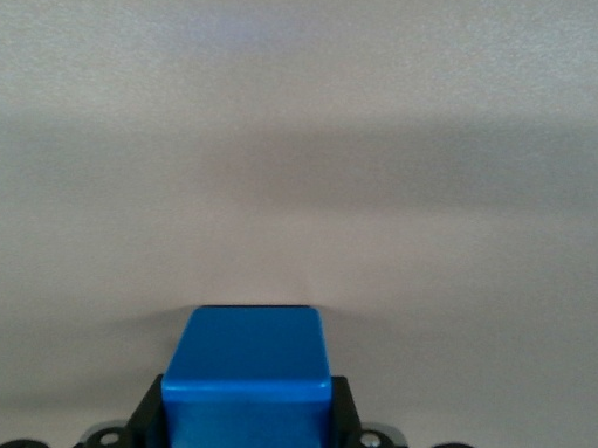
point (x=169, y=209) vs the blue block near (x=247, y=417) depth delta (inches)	1.3
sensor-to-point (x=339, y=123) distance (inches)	6.2
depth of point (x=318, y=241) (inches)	6.6
